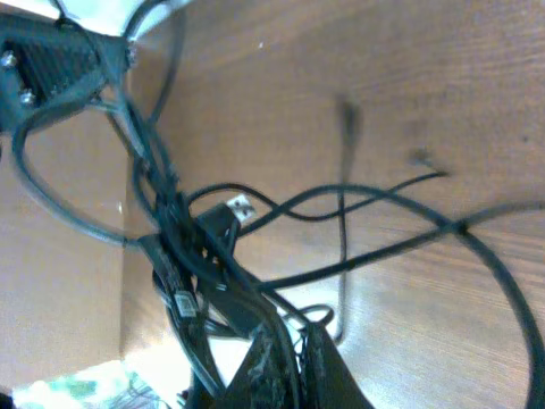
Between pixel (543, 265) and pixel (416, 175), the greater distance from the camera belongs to pixel (416, 175).
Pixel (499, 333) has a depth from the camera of 11.3 in.
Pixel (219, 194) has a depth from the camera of 24.0 in.
